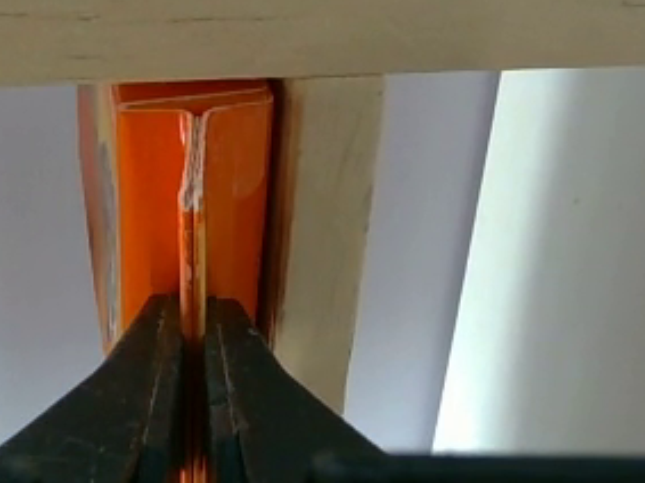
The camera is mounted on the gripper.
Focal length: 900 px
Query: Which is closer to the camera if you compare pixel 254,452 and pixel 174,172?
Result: pixel 254,452
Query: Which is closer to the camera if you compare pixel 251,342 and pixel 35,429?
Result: pixel 35,429
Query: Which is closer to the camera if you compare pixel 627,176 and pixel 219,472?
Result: pixel 219,472
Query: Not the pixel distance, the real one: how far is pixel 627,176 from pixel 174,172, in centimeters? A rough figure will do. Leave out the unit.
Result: 31
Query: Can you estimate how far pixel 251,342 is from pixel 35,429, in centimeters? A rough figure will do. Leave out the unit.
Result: 4
